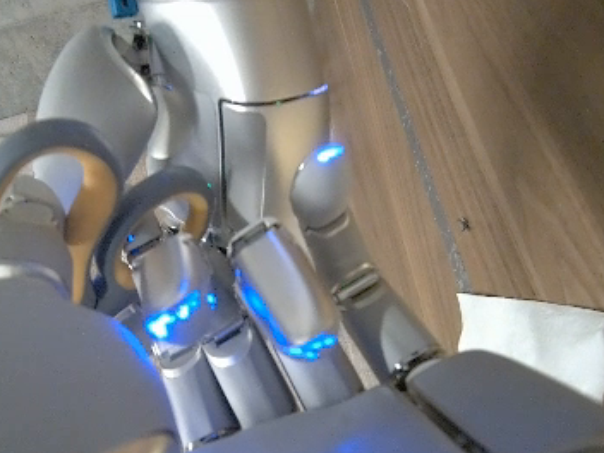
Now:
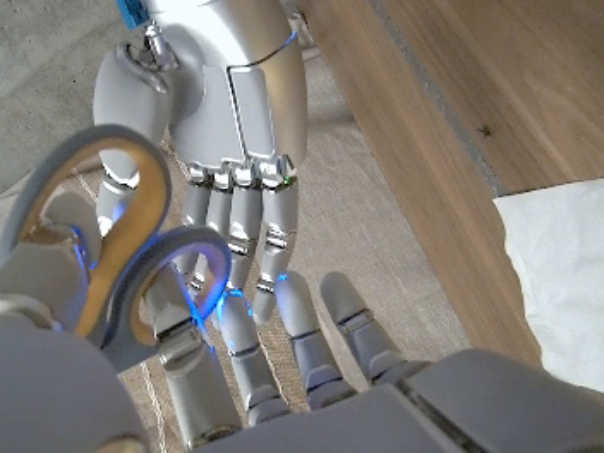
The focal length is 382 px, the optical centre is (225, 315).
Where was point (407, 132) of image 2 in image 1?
[389, 203]
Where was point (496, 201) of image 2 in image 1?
[460, 296]
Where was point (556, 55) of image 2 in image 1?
[554, 168]
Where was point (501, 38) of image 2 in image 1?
[503, 136]
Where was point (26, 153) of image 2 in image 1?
[4, 98]
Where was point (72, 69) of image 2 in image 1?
[76, 30]
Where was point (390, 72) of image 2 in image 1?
[387, 140]
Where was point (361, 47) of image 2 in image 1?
[365, 107]
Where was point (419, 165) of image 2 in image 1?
[394, 239]
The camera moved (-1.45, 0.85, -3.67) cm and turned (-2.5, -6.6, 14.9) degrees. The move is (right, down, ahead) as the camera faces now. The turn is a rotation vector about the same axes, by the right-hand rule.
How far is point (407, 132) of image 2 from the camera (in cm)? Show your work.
Same point in image 1: (389, 203)
Lens distortion: small, but non-square pixels can throw off triangulation
Depth: about 48.8 cm
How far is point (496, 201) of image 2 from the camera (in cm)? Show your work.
Same point in image 1: (460, 296)
Lens distortion: small, but non-square pixels can throw off triangulation
Depth: about 33.6 cm
